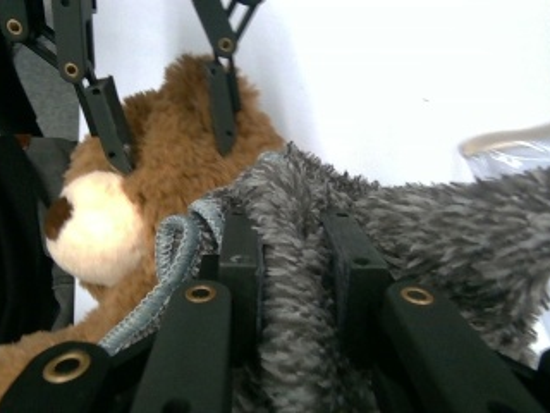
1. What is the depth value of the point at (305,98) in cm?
It's roughly 30.9 cm from the lens.
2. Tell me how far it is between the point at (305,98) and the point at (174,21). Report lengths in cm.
Best guess: 14.4 cm.
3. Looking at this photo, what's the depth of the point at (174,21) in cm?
That's 33.4 cm.
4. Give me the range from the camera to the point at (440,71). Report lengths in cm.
Roughly 32.6 cm from the viewpoint.
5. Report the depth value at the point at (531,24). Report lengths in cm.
Maybe 35.0 cm.
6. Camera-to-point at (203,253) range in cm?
Approximately 10.0 cm.
